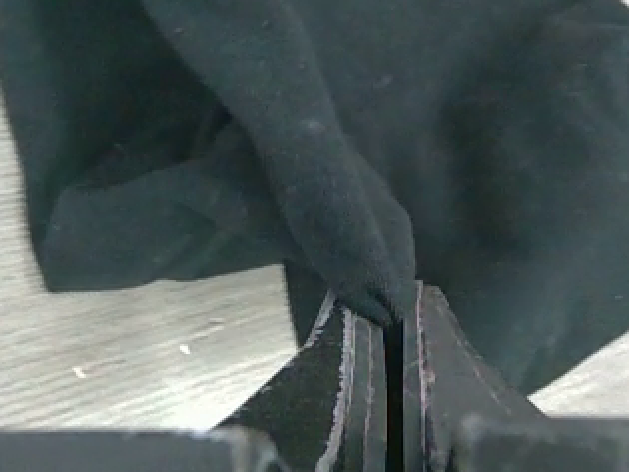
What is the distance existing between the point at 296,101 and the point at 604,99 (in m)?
0.112

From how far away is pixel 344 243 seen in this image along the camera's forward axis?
0.143 metres

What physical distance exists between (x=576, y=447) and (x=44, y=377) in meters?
0.248

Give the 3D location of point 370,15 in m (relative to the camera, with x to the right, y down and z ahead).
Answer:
(0.019, -0.075, 0.264)

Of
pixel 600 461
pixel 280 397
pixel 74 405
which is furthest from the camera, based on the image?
pixel 74 405

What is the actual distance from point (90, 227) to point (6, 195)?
3.3 centimetres

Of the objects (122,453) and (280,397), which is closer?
(122,453)

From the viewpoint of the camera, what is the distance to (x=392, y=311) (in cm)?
12.5

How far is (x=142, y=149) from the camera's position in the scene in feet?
0.860

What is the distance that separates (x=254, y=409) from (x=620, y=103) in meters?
0.170

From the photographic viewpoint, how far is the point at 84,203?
248mm

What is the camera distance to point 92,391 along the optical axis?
26.5 centimetres

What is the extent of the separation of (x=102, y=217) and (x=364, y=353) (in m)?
0.161

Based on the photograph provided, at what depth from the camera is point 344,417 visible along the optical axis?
84mm

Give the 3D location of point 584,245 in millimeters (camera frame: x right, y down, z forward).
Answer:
(72, 2, 202)

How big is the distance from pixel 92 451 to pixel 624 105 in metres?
0.212

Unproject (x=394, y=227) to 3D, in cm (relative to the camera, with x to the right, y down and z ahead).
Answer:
(1.6, -0.2, 15.4)

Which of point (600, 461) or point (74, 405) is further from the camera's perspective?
point (74, 405)

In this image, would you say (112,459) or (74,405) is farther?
(74,405)

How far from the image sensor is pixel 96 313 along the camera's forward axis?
268mm

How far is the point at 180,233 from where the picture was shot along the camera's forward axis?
248mm

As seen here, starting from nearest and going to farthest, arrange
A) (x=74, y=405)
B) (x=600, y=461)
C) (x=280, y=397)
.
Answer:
(x=600, y=461) < (x=280, y=397) < (x=74, y=405)

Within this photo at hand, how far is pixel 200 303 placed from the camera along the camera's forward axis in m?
0.282
